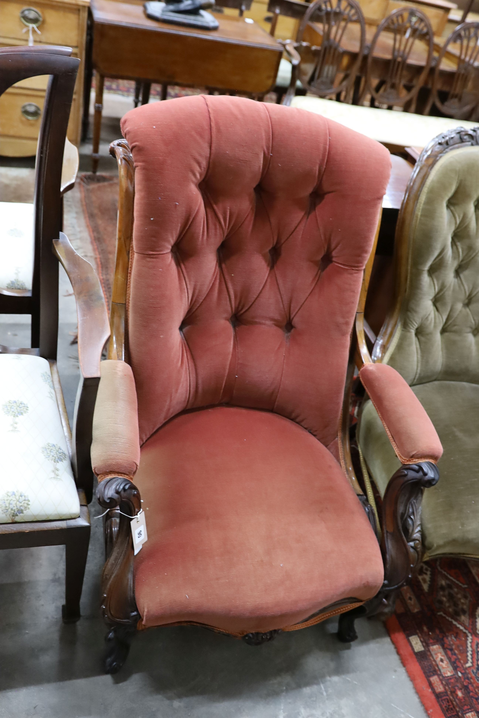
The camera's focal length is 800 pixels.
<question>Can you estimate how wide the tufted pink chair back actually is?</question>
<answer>around 0.47 m</answer>
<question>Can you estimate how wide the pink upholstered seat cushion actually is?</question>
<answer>around 0.51 m</answer>
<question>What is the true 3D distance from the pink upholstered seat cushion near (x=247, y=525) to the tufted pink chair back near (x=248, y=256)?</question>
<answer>around 0.55 m</answer>
